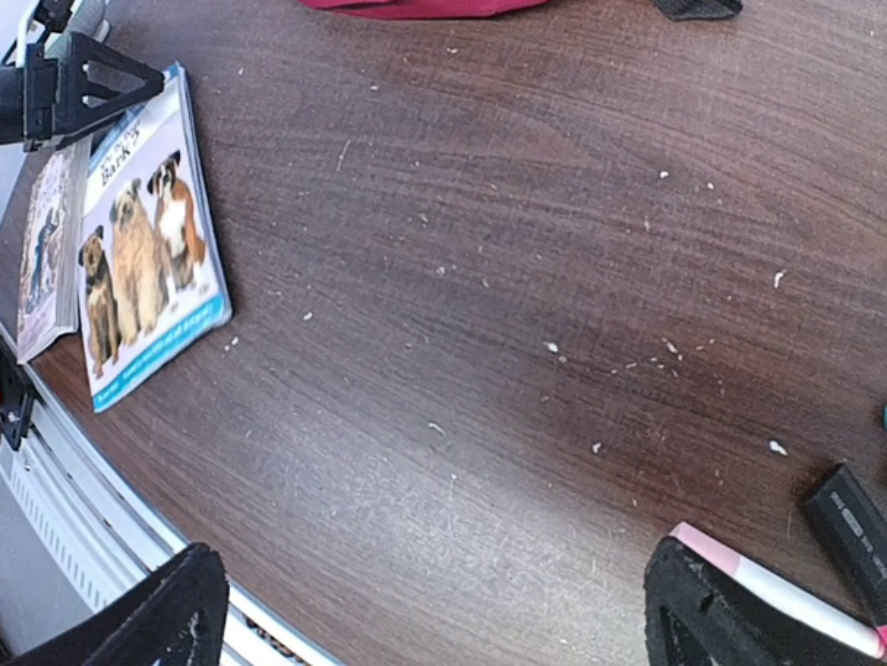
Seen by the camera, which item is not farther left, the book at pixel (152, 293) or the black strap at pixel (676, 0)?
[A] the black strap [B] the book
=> [A]
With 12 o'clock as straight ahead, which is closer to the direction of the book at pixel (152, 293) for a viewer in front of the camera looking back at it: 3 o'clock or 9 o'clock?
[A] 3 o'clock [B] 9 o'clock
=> [A]
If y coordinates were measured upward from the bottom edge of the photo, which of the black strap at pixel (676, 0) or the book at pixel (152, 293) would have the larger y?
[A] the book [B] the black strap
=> [B]
